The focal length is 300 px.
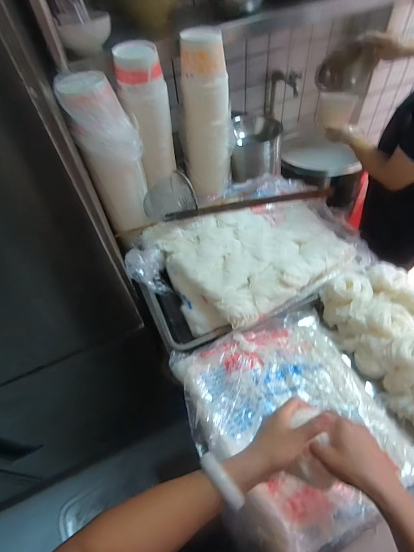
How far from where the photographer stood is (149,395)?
121.5cm

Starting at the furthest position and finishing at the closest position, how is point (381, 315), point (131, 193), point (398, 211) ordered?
point (398, 211) > point (131, 193) > point (381, 315)

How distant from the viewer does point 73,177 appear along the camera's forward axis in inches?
16.36

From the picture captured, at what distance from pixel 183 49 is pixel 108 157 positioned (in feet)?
0.969

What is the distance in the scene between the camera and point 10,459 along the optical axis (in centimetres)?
92.3

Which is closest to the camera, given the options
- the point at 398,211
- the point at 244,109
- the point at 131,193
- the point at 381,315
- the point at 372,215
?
the point at 381,315

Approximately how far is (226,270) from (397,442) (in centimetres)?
46.9

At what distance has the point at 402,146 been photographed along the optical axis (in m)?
0.772

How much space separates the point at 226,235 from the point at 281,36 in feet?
2.900

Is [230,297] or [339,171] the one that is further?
[339,171]

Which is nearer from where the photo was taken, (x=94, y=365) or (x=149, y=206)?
(x=149, y=206)

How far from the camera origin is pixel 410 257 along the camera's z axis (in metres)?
0.996

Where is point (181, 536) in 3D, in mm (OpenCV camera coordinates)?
(-29, 293, 335)

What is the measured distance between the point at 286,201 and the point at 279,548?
80.0cm

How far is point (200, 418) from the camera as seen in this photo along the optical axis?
0.547m

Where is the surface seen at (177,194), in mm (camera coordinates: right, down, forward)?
(-89, -248, 899)

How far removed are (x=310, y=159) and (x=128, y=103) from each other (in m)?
0.928

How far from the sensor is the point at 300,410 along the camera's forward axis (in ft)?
1.388

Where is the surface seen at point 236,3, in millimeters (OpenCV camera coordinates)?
(82, -749, 816)

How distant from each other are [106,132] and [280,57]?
2.951 feet

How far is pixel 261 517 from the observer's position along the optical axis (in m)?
0.446

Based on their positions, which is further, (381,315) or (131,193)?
(131,193)

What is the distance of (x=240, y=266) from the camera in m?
0.734
